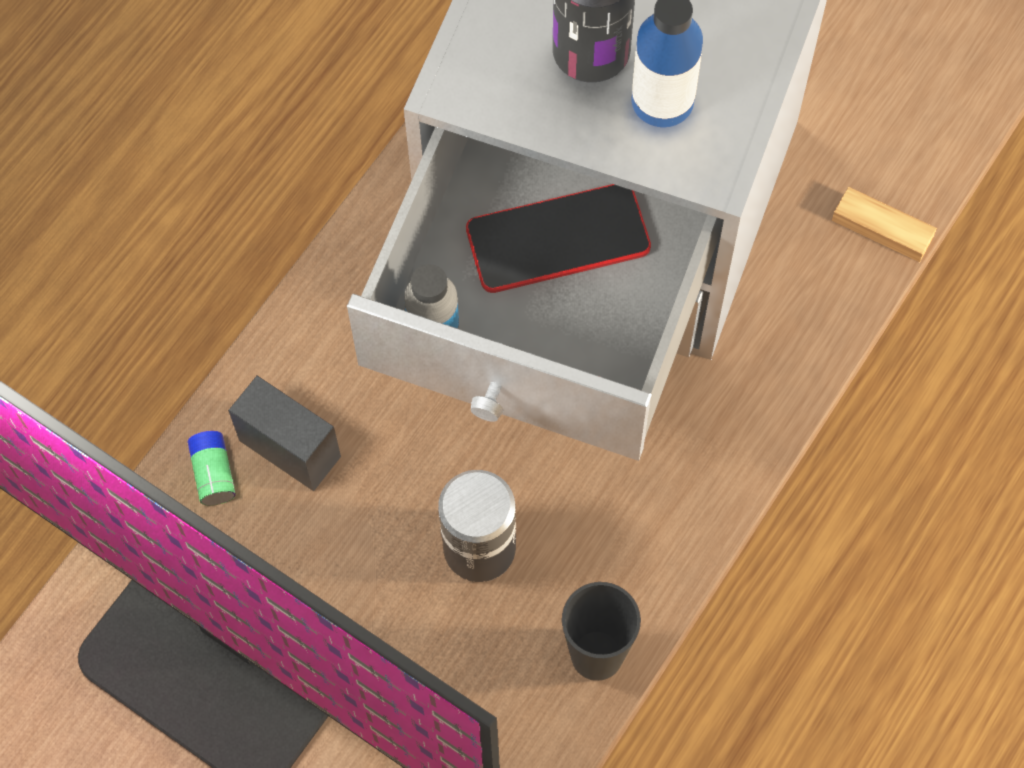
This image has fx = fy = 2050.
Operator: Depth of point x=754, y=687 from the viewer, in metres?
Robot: 2.61m
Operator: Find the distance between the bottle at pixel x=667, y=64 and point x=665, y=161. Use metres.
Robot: 0.10m
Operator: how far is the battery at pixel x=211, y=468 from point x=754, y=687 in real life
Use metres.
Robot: 0.99m
